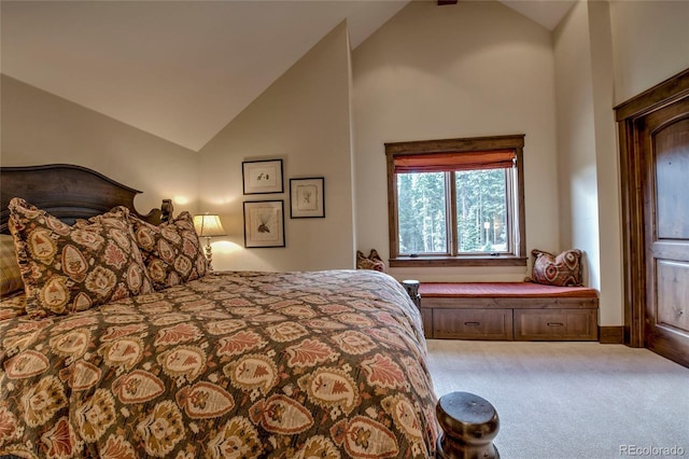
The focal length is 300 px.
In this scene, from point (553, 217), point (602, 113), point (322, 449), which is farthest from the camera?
point (553, 217)

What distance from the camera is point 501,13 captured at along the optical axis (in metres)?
3.60

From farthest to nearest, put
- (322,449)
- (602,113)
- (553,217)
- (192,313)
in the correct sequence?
(553,217) > (602,113) > (192,313) > (322,449)

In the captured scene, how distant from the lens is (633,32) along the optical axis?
2.56 meters

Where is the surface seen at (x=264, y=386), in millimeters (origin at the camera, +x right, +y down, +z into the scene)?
(-197, 384, 734)

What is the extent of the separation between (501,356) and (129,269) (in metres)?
2.83

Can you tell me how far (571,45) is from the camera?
3182mm

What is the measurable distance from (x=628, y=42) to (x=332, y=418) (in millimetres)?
3791

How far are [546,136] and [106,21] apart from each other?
13.9 feet

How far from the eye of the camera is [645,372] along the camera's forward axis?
2.25 metres

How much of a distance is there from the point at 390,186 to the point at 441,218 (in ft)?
2.53

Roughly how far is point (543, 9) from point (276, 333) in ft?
14.4

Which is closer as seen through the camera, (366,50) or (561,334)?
(561,334)

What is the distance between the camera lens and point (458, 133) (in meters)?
3.67

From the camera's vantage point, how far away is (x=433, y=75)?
12.2 ft

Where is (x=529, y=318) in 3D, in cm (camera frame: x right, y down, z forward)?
(182, 87, 295)

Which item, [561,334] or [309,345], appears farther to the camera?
[561,334]

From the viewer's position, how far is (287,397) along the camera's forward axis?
713mm

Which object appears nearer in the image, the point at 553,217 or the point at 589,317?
the point at 589,317

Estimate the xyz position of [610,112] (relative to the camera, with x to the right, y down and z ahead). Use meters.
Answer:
(2.49, -1.09, 2.79)

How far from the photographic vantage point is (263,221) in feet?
10.7

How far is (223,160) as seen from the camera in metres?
3.32

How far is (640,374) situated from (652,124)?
203 centimetres
